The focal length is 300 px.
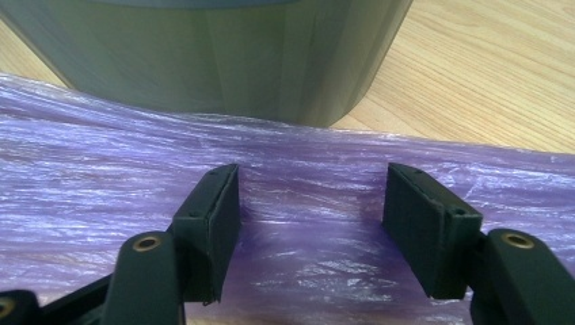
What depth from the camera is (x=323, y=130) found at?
0.373 ft

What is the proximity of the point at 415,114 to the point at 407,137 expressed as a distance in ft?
0.061

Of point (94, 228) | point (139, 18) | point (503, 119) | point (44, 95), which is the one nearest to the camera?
point (139, 18)

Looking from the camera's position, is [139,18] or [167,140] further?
[167,140]

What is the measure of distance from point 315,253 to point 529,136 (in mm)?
120

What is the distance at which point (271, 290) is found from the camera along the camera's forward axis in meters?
0.082

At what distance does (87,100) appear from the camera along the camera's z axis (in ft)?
0.368

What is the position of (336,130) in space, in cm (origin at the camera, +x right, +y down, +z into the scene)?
(2.0, -1.3, 11.6)

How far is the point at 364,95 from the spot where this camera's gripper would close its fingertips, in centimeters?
5.9

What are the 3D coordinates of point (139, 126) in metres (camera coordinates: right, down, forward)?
(-0.053, -0.013, 0.105)

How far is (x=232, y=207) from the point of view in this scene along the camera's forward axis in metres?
0.082

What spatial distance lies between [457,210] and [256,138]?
6.6 cm

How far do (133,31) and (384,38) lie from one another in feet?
0.285

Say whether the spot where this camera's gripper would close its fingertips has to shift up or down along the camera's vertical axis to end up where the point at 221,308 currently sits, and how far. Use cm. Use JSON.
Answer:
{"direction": "down", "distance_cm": 3.1}

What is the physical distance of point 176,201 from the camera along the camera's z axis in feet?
0.314

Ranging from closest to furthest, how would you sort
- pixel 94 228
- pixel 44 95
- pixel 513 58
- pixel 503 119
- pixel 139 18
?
pixel 139 18 → pixel 94 228 → pixel 44 95 → pixel 503 119 → pixel 513 58

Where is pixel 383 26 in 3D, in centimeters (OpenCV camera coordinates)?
(3.3, -4.7, 10.0)

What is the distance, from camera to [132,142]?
104mm

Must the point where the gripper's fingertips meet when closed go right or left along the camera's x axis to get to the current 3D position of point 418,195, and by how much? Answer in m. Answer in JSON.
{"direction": "right", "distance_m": 0.025}

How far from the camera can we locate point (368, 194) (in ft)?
0.326

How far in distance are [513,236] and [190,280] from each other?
0.231 ft

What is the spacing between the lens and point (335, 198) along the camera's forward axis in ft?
0.321

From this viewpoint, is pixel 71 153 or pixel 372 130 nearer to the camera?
pixel 71 153

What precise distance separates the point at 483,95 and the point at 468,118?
2.0 cm

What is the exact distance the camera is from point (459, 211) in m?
0.066

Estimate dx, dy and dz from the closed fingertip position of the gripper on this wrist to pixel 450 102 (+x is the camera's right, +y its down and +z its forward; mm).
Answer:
(72, -38, 31)

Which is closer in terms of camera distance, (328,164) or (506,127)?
(328,164)
